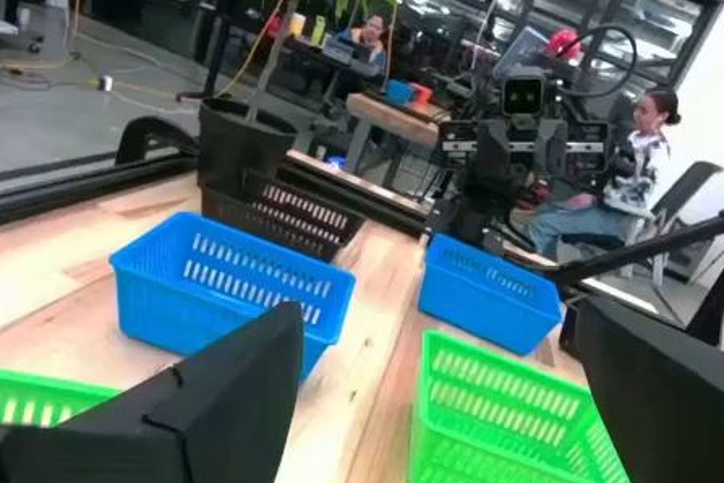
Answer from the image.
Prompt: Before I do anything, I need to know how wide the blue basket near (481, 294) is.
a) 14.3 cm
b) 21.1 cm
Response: a

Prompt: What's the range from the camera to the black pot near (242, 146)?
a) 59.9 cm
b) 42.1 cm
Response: a

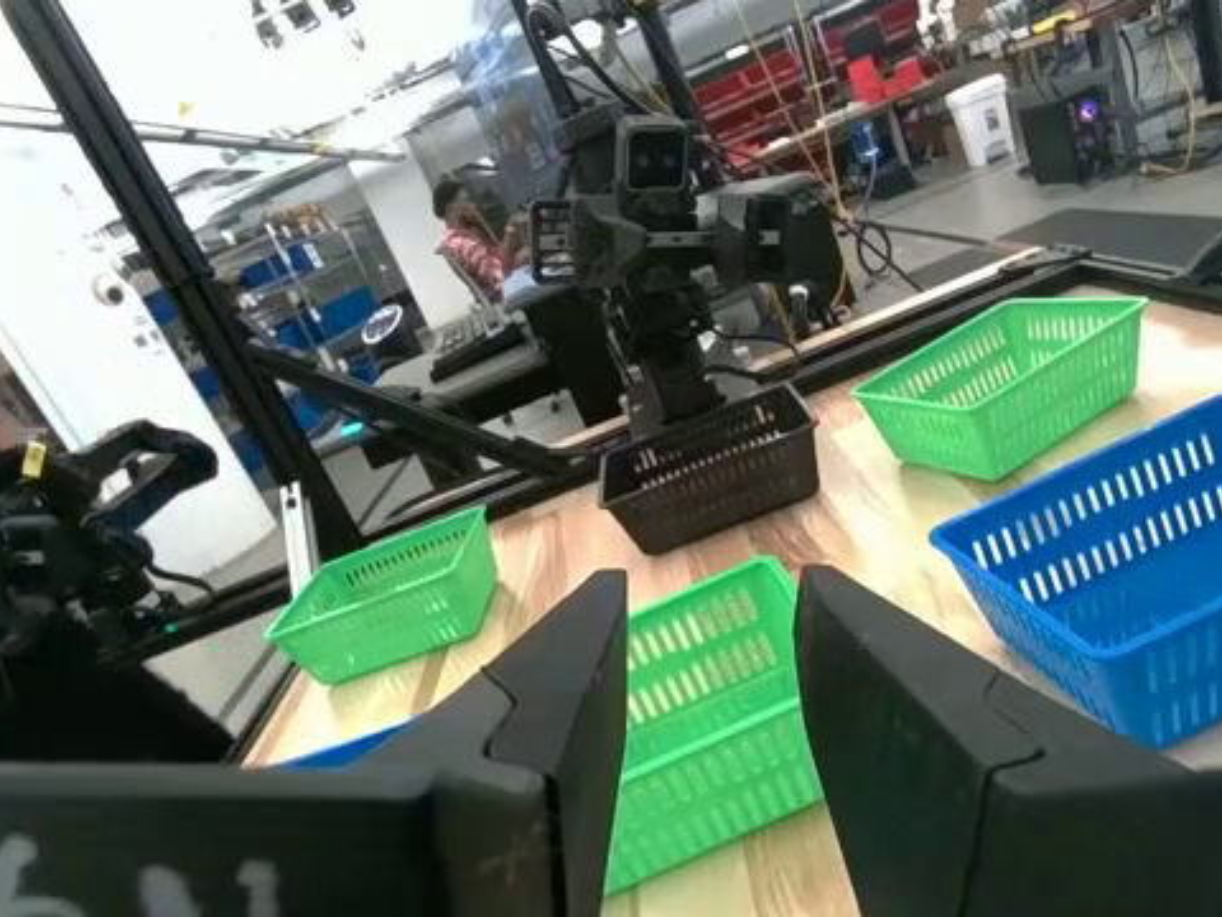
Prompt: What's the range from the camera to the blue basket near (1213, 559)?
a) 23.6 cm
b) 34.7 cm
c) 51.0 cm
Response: b

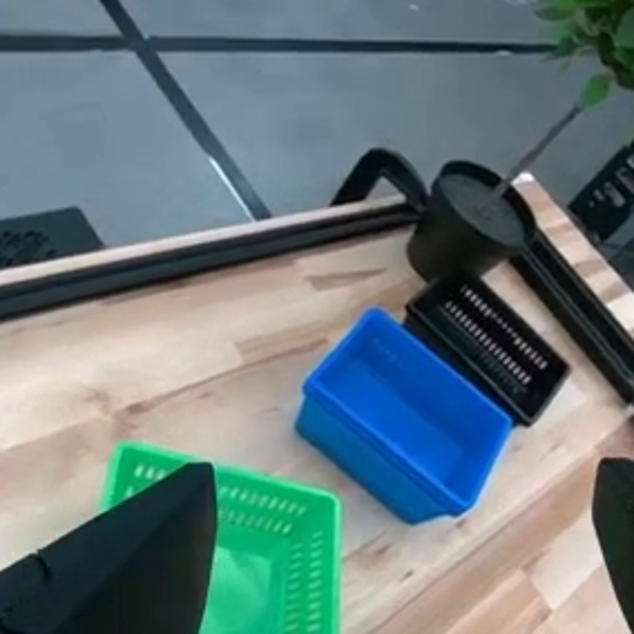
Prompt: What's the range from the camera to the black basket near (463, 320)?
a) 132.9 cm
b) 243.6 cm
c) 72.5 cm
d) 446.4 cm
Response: c

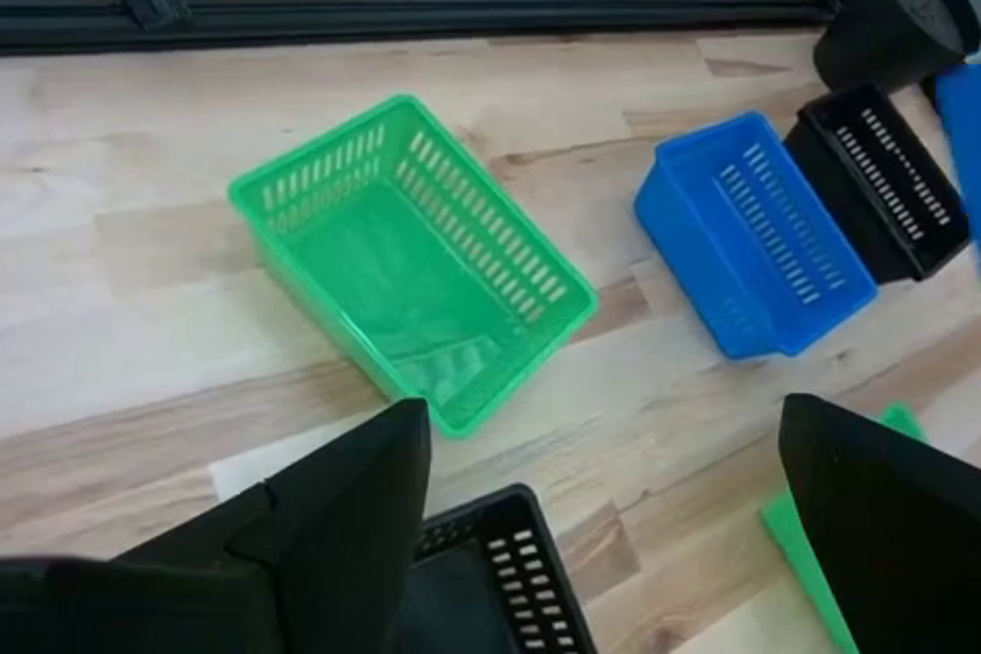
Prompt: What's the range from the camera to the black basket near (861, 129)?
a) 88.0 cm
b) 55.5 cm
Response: b

